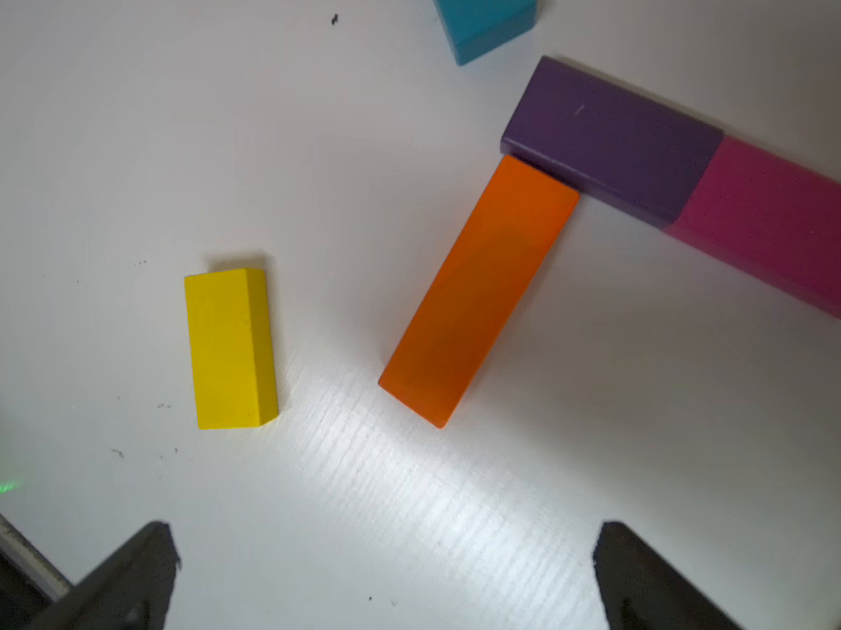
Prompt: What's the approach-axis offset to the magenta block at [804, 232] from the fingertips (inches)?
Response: 2.3 inches.

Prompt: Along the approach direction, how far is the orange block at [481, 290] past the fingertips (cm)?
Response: 7.3 centimeters.

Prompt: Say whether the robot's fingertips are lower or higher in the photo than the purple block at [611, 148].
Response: Lower.

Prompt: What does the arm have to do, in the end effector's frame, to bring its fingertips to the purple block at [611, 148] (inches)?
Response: Right: 2.9 inches / up: 2.9 inches / forward: 3.2 inches.

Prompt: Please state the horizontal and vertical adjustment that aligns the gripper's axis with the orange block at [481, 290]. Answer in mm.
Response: Right: 36 millimeters / up: 30 millimeters.

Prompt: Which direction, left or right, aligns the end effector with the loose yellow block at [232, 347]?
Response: Left.

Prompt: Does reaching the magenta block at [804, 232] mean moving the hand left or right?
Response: Right.

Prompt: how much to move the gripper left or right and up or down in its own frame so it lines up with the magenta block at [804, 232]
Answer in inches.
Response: Right: 4.9 inches / up: 2.1 inches.

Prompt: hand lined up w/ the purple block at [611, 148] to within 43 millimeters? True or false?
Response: False.

